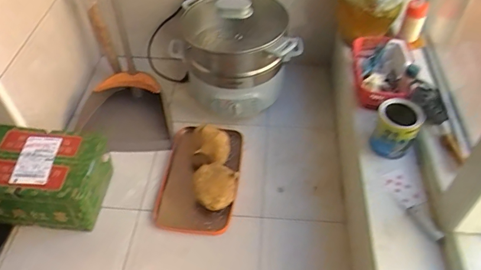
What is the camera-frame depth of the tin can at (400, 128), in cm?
87.3
